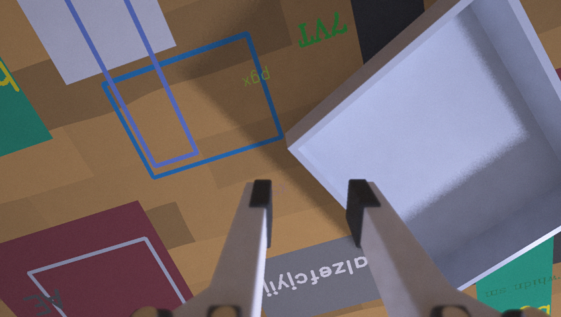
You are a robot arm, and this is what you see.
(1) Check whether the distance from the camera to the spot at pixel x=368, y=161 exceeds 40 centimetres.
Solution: no
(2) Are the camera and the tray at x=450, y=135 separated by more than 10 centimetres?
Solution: yes
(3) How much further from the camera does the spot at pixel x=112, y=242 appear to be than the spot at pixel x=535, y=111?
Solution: by 3 centimetres
